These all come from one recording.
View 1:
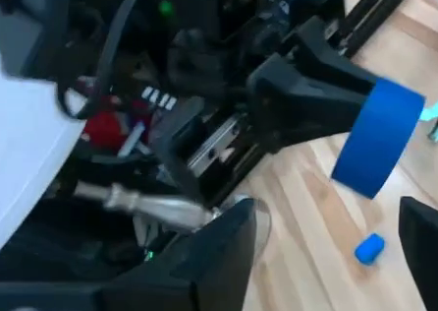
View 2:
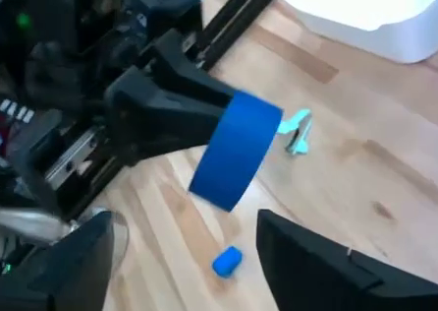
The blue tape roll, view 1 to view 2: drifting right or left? Left.
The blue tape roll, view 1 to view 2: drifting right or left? Left.
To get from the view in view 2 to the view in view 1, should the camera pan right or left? Left.
